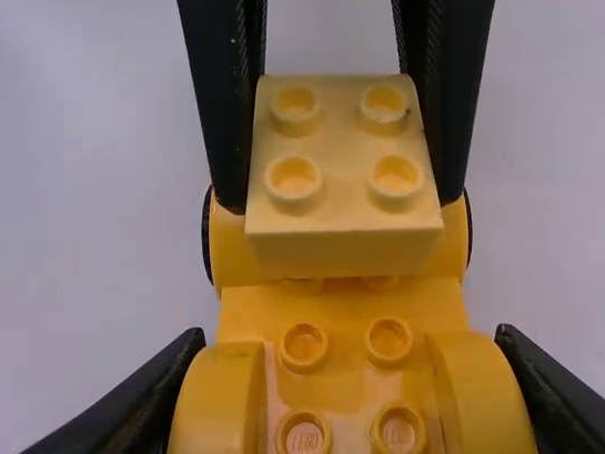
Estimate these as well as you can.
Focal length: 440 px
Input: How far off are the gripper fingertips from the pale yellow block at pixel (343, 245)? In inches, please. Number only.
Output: 1.3
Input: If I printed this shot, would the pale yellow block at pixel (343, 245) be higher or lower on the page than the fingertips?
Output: higher
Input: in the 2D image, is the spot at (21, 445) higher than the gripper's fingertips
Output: no
